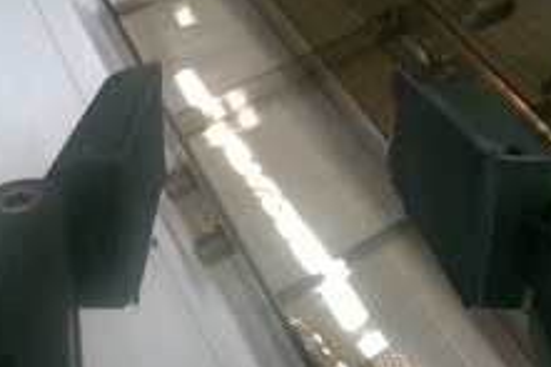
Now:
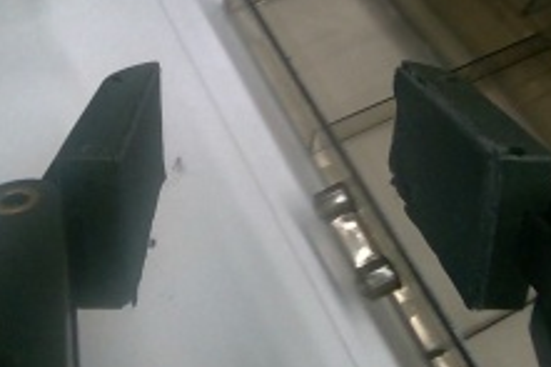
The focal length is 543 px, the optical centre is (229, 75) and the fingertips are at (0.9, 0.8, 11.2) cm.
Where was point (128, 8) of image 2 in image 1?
[10, 20]
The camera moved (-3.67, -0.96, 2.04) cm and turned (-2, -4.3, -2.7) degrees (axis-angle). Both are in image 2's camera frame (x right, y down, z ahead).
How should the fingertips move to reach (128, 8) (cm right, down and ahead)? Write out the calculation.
Same point in image 1: (10, 20)
Lens distortion: small
Corrected for the turn = (10, 20) rotated by (2, 4.3, 2.7) degrees = (58, -7)
Parallax in x = 58 - 128 = -70 px
Pixels from centre = 58 - 229 = -171 px
Depth = (focal length * move right - pixels from centre * move ahead) / parallax = (543 * (-3.67) - (-171) * 2.04) / (-70) = (-1992.81 - (-348.84)) / (-70) = -1643.97 / (-70) = 23.5 cm
Right of the camera = (x - centre x) * depth / focal length = (128 - 229) * 23.5 / 543 = -4.4 cm
Down from the camera = (y - centre y) * depth / focal length = (8 - 75) * 23.5 / 543 = -2.9 cm
From the fingertips = (right, down, depth) - fingertips = (-4.4, -2.9, 23.5) - (0.9, 0.8, 11.2) = (-5.3, -3.7, 12.3) cm
Between the fingers? no
